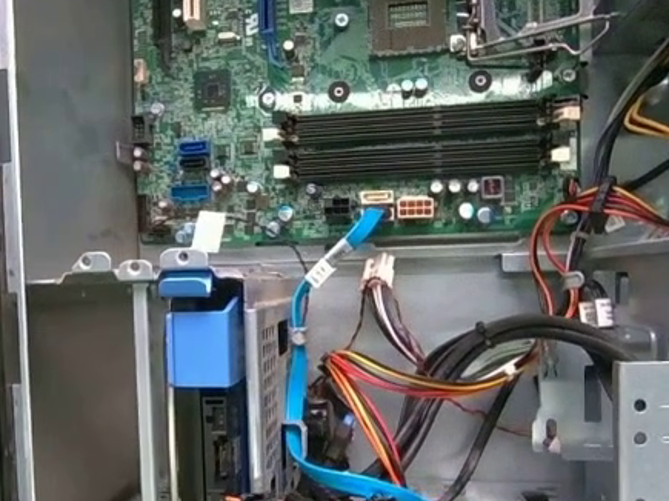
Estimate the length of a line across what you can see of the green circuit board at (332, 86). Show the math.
Physical size ~ 24.7 cm
Edges: (134, 86), (579, 86)
Size in pixels = 579 - 134 = 445 px
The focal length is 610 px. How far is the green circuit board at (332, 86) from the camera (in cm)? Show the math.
Distance = focal length * physical size / size in pixels = 610 * 24.7 / 445 = 33.9 cm
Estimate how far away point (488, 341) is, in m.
0.288
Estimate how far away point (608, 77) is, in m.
0.322
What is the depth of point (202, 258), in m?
0.207
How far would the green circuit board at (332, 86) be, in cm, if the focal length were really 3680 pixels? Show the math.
Distance = focal length * physical size / size in pixels = 3680 * 24.7 / 445 = 204.3 cm
